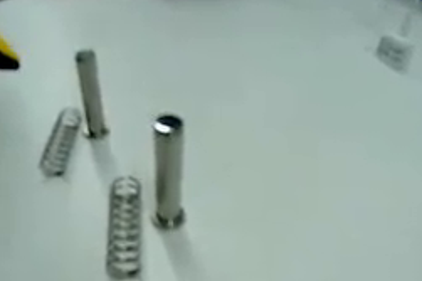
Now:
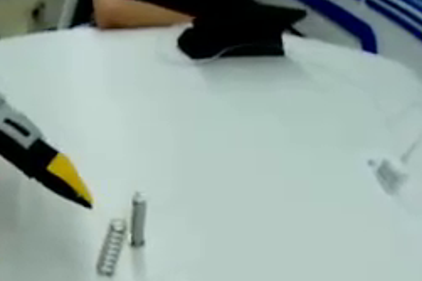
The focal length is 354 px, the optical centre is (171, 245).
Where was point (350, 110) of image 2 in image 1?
[328, 13]
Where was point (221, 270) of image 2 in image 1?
[217, 145]
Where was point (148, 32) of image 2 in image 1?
out of view
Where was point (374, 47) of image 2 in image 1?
out of view
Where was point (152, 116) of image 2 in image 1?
[106, 32]
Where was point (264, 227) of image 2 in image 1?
[263, 100]
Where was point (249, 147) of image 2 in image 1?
[224, 39]
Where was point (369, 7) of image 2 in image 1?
out of view
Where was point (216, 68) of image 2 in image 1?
out of view
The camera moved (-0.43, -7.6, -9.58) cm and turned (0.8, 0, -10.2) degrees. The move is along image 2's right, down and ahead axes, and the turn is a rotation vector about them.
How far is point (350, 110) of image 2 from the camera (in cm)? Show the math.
Match in image 1: (328, 13)
Lens distortion: too large to triangulate
Depth ≈ 53.8 cm
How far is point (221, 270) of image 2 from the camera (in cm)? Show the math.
Match in image 1: (217, 145)
Lens distortion: small
Corrected for the turn = (217, 145) rotated by (-0.8, 0, 10.2) degrees = (233, 160)
Parallax in y = 160 - 270 = -110 px
Pixels from centre = 160 - 245 = -85 px
Depth = (focal length × move down - pixels from centre × move ahead) / parallax = (354 × (-7.6) - (-85) × (-9.58)) / (-110) = (-2690.4 - 814.3) / (-110) = -3504.7 / (-110) = 31.9 cm
